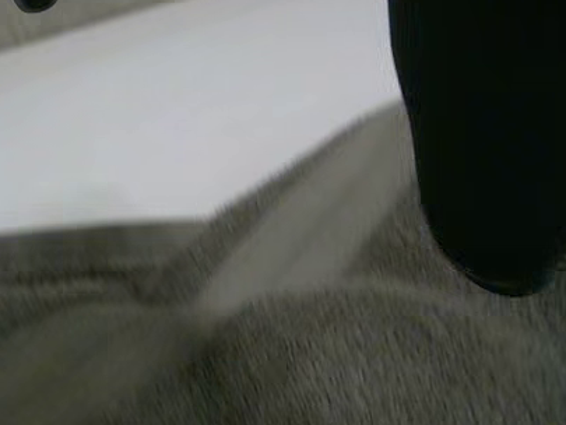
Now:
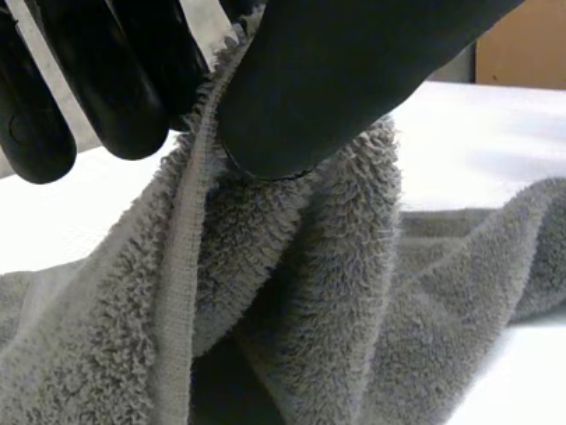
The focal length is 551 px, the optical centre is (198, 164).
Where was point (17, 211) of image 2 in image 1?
[60, 73]
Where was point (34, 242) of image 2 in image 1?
[83, 105]
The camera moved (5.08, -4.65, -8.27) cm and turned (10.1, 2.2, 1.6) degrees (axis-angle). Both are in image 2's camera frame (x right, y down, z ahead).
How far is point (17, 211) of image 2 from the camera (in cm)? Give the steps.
Match in image 1: (60, 73)
Lens distortion: small
Without the rotation = (60, 73) rotated by (-10.1, -2.2, -1.6) degrees = (38, 175)
Disparity in y = 175 - 211 = -36 px
Pixels from centre = 175 - 164 = 11 px
Depth = (focal length · move down - pixels from centre · move ahead) / disparity = (551 · (-4.65) - 11 · (-8.27)) / (-36) = (-2562.15 - (-90.97)) / (-36) = -2471.18 / (-36) = 68.6 cm
